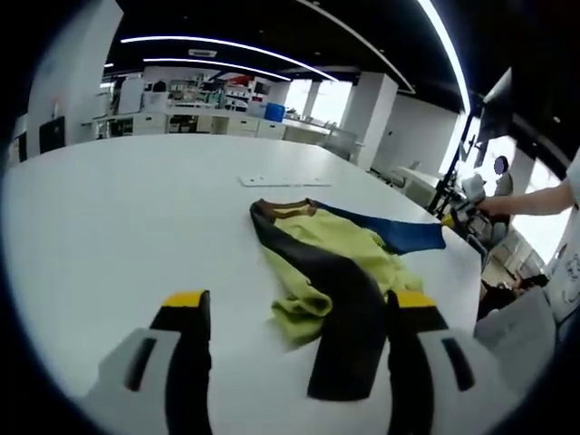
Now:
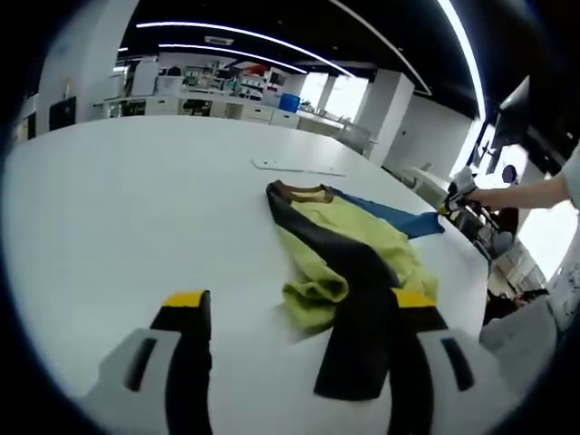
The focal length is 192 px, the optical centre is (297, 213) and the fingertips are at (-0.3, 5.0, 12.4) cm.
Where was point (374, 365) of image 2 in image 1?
[362, 369]
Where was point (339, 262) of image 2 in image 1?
[321, 278]
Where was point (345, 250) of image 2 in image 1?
[327, 267]
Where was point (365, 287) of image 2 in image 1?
[346, 299]
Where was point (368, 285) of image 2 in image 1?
[349, 296]
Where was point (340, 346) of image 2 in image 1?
[329, 353]
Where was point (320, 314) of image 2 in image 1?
[307, 326]
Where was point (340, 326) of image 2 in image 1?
[327, 336]
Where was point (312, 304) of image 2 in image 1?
[300, 318]
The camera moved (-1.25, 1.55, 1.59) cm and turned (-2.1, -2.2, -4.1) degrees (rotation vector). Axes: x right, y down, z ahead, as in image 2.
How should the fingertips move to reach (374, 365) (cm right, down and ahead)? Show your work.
Same point in image 1: (362, 369)
Lens distortion: too large to triangulate
Estimated depth ≈ 10.8 cm
Right of the camera ≈ 6.1 cm
Down from the camera ≈ 12.2 cm
Offset = (right, down, depth) - fingertips = (6.1, 12.2, 10.8) - (-0.3, 5.0, 12.4) = (6.4, 7.2, -1.6) cm
Between the fingers? no
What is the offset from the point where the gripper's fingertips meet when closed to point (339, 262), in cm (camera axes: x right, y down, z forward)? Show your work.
Same point in image 1: (321, 278)
Lens distortion: too large to triangulate
Estimated depth ≈ 18.6 cm
Right of the camera ≈ 4.2 cm
Down from the camera ≈ 4.9 cm
Offset = (right, down, depth) - fingertips = (4.2, 4.9, 18.6) - (-0.3, 5.0, 12.4) = (4.5, -0.1, 6.2) cm
Between the fingers? no
